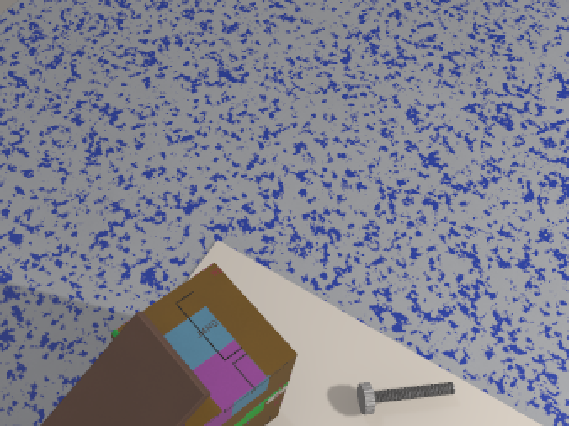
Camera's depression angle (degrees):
56
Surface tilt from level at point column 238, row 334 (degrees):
0
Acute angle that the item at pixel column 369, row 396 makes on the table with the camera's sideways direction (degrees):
10
